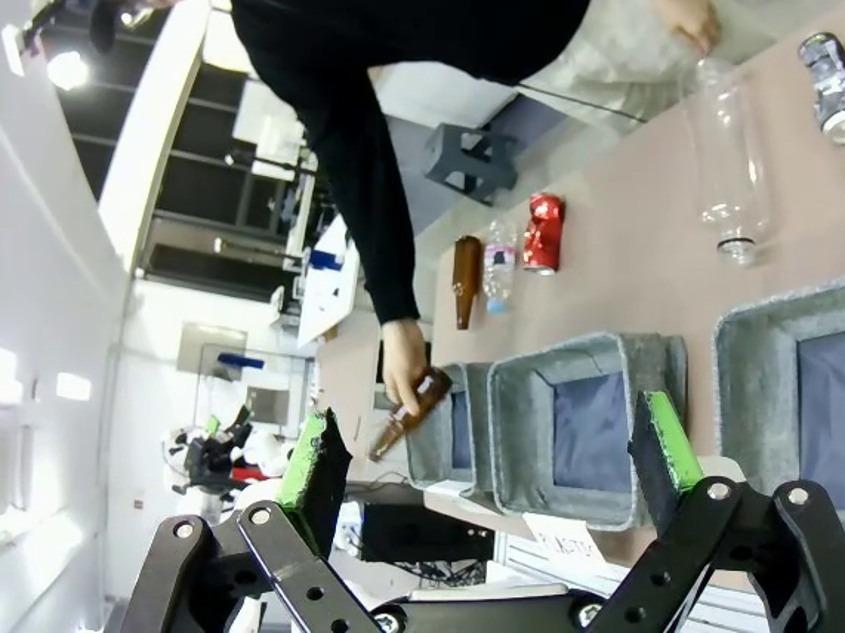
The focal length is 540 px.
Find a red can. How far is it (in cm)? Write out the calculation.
Location: (548, 207)
Edges: (539, 272), (548, 194)
Apparent size = √((548 − 539)² + (272 − 194)²) = 79 px
Real size ≈ 12.7 cm
Depth = focal length × real size / apparent size = 540 × 12.7 / 79 = 86.8 cm
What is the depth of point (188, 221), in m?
5.61
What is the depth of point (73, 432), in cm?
333.5
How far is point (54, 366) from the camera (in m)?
3.02
